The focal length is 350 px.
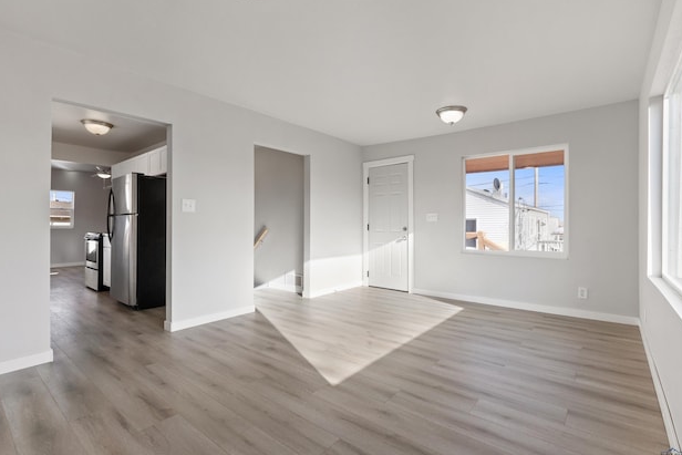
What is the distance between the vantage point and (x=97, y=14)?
2334 mm

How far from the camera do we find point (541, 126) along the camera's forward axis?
173 inches

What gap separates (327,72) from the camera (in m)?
3.19

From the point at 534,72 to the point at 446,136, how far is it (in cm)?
207

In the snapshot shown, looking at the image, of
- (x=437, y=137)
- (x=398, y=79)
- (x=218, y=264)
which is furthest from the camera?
(x=437, y=137)

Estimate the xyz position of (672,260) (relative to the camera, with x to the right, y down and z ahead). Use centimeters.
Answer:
(224, 23, 233)

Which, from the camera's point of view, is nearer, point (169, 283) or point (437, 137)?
point (169, 283)

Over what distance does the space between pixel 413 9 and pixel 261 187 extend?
174 inches

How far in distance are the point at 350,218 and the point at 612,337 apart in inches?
148

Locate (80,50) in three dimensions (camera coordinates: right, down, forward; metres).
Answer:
(-2.12, -1.44, 2.83)

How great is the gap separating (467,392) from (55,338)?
146 inches

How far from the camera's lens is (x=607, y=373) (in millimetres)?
2518

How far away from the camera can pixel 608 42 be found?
104 inches

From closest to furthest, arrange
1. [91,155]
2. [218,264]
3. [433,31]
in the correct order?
[433,31] < [218,264] < [91,155]

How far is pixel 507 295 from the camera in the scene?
464cm

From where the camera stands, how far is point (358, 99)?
3881mm

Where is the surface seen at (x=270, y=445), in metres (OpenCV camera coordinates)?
(-0.35, 1.09, 1.72)

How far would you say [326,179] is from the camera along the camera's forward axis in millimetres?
5403

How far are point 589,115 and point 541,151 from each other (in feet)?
1.99

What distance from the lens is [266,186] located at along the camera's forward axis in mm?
6133

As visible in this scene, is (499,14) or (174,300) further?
(174,300)

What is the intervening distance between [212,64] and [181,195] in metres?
1.33

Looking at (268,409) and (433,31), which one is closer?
(268,409)
